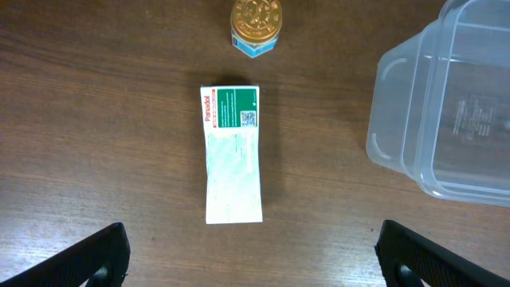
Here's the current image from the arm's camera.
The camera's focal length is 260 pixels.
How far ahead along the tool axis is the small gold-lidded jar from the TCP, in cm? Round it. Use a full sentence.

Projected onto the approach axis, the distance from the fingertips to the small gold-lidded jar comes to 15 centimeters.

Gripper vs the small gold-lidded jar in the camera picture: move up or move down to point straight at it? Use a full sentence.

For pointing at the small gold-lidded jar, the required shift in the wrist image is up.

